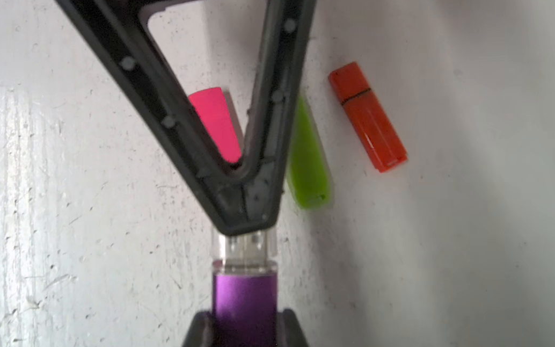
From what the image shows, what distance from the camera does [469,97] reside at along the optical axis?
0.704ft

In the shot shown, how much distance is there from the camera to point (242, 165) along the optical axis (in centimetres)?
8.9

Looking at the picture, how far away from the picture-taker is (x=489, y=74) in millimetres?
220

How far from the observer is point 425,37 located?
21.6 centimetres

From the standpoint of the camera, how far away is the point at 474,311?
194 mm

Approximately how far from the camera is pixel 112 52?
0.070 m

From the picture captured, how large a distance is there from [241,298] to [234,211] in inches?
0.81

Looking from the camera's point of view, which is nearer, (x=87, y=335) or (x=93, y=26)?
(x=93, y=26)

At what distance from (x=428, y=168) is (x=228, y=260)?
0.469ft

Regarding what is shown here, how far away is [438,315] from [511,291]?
4.1 cm

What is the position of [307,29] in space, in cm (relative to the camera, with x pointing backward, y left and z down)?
(-7.7, -0.6, -3.0)

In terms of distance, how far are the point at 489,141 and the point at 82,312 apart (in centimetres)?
22.2

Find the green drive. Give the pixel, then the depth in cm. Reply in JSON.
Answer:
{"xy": [308, 161], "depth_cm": 18.0}

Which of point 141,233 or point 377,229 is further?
point 377,229

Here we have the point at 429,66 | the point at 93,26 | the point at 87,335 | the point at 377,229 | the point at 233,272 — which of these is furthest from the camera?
the point at 429,66

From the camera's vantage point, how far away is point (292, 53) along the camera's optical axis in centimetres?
7.9

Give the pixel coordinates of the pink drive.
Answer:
(216, 123)

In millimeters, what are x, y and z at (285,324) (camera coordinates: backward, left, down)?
(-92, -1, 33)

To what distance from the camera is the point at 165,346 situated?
16.4 cm
